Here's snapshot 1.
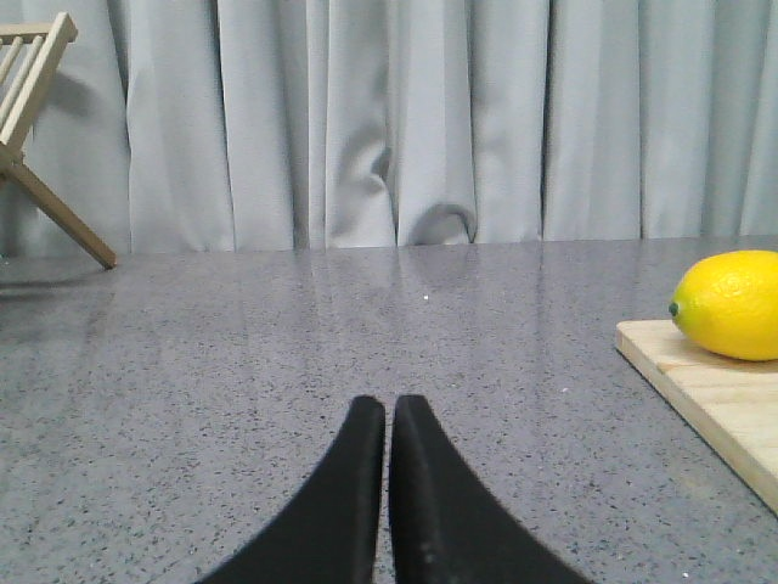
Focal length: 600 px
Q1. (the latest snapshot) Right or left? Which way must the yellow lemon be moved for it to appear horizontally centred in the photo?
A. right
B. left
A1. B

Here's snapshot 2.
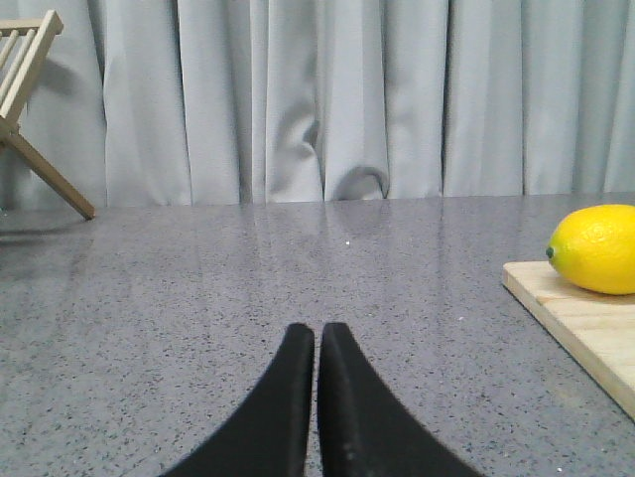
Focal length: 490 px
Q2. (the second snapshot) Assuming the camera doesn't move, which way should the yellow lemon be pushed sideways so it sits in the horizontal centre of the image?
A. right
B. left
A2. B

